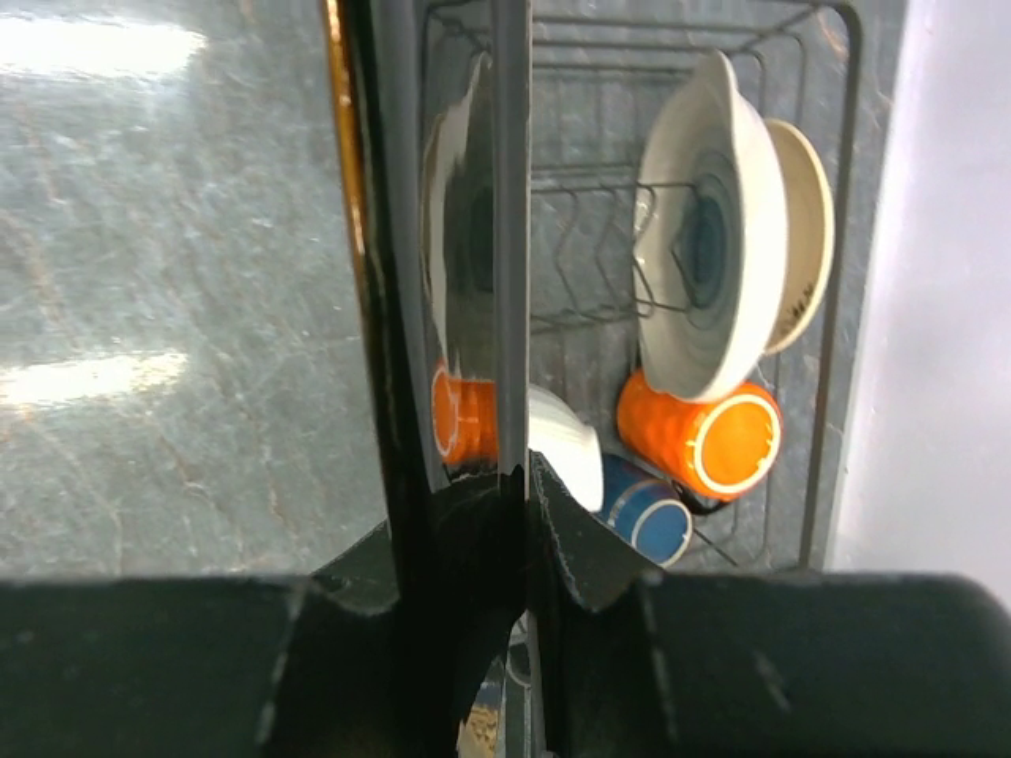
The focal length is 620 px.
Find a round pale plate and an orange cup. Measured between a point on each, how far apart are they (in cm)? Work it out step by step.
Round pale plate: pixel (809, 196), depth ~ 35.3 cm
Orange cup: pixel (717, 449), depth ~ 41.1 cm
Difference across the image ~ 15.5 cm
Depth difference = 41.1 - 35.3 = 5.8 cm
Straight-line distance = sqrt(difference across the image**2 + depth difference**2) = sqrt(15.5**2 + 5.8**2) = 16.5 cm
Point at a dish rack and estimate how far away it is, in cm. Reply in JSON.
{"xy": [608, 67], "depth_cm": 42.8}
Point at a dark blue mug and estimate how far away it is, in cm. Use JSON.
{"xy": [648, 514], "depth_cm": 40.7}
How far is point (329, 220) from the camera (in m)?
0.39
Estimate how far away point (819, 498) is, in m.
0.62
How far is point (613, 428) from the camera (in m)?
0.50
